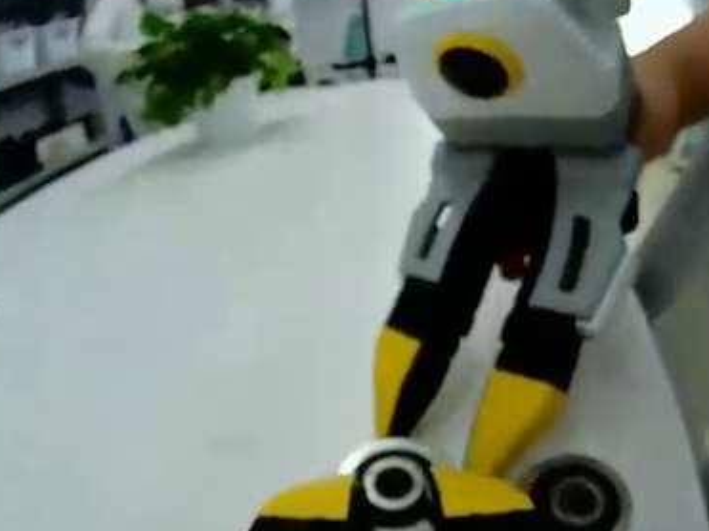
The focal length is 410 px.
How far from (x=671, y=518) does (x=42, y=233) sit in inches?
28.73

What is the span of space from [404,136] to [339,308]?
1.469 ft

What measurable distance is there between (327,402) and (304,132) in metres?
0.641

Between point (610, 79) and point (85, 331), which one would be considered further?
point (85, 331)

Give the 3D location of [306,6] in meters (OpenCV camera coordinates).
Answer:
(-0.632, -3.166, 4.226)

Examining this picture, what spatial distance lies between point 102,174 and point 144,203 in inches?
16.03

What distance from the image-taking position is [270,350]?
0.703 feet

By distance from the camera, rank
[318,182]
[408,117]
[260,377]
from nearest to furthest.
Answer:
[260,377] < [318,182] < [408,117]

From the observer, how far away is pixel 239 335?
0.229 meters

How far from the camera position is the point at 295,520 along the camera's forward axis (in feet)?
0.254

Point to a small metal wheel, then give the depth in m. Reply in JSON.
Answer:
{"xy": [394, 491], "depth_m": 0.117}

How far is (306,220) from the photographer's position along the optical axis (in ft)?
1.184

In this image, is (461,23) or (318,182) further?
(318,182)

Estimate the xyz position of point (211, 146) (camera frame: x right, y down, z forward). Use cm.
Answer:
(-29.2, -24.3, 76.6)

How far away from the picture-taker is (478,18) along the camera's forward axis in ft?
0.312

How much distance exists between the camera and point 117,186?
0.632 meters

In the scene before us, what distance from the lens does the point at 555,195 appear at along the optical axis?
0.464ft

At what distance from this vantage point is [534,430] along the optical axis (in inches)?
4.31

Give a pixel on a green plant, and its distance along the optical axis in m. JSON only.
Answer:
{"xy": [209, 56], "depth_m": 0.628}
